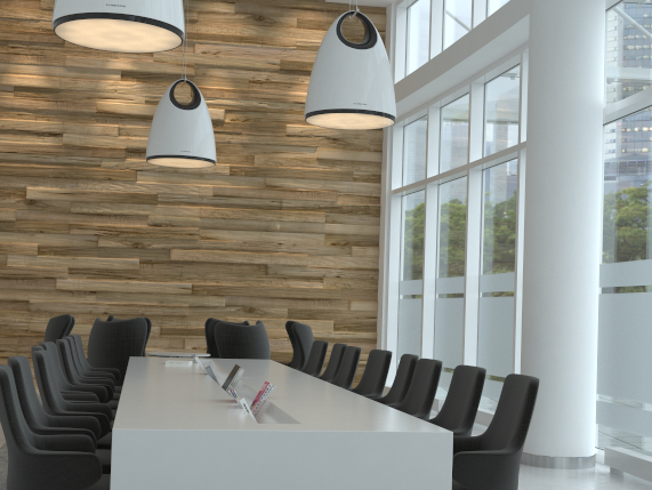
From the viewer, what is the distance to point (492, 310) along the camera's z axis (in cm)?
1217

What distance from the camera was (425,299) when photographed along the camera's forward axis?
46.5ft

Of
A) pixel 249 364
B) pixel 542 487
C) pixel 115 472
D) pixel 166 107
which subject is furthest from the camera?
pixel 166 107

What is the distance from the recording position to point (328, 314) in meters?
15.8

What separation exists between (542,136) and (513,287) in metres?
3.16

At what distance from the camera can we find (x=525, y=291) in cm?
885

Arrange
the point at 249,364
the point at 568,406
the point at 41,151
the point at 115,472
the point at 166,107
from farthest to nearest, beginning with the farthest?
the point at 41,151 > the point at 166,107 > the point at 249,364 > the point at 568,406 > the point at 115,472

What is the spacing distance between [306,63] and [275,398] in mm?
10623

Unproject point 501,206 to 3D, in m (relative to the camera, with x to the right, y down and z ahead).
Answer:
(2.09, -0.46, 12.07)

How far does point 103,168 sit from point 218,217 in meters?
1.88

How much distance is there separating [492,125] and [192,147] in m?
3.69

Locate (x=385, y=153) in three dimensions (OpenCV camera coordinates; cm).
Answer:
(93, -143, 1594)

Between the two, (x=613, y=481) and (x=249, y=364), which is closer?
(x=613, y=481)

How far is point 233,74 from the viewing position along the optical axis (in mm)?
15844

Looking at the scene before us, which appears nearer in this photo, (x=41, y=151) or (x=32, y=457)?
(x=32, y=457)

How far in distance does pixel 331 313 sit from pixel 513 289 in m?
4.74

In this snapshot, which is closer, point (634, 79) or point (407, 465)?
point (407, 465)

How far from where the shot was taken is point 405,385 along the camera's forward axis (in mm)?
7209

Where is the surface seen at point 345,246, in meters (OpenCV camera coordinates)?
(0.31, 0.02, 15.93)

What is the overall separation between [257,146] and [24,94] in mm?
3571

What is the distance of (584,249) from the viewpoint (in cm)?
865

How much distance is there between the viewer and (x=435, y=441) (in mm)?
4501

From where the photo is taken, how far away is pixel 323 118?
31.4 feet
